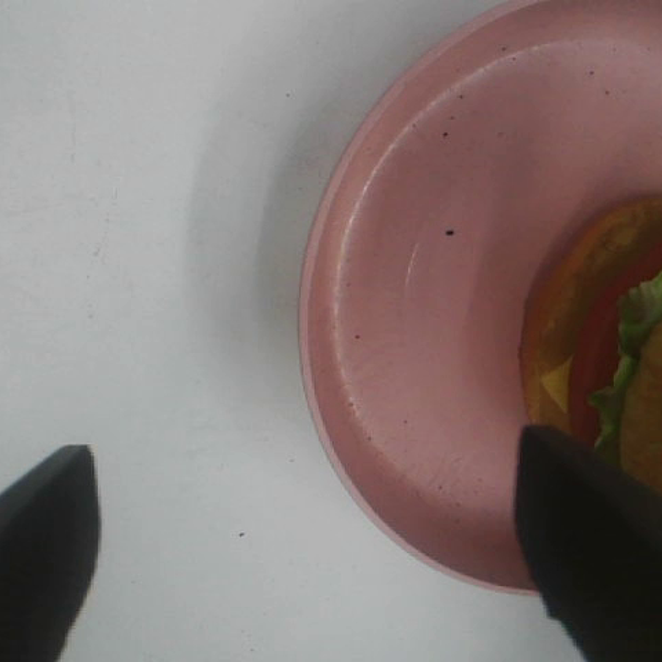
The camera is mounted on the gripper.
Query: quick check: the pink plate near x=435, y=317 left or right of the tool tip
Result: Right
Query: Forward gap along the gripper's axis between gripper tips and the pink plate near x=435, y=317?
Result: Roughly 11.7 cm
